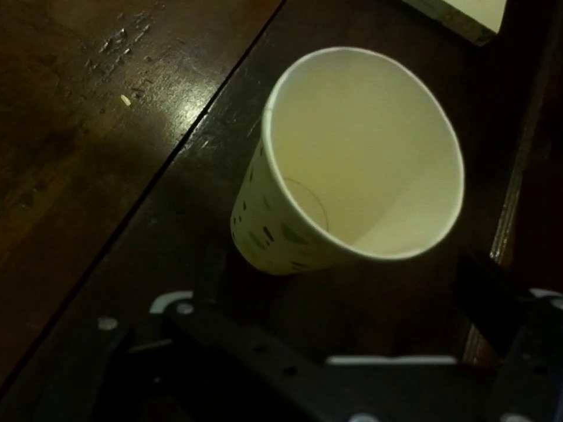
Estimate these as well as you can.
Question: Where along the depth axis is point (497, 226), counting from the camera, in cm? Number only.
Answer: 32.8

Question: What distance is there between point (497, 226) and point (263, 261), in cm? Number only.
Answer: 19.6

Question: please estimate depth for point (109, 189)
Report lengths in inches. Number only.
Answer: 9.6

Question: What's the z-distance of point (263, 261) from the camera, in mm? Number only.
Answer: 232

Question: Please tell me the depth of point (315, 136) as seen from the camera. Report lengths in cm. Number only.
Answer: 23.0

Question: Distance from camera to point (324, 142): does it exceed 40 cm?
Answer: No

